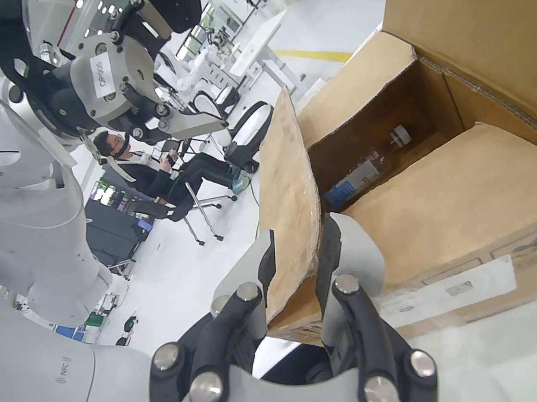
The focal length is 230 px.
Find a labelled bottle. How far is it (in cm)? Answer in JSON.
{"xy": [378, 163], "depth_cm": 35.6}
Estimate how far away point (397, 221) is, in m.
0.169
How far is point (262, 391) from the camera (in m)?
0.060
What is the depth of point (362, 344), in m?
0.069
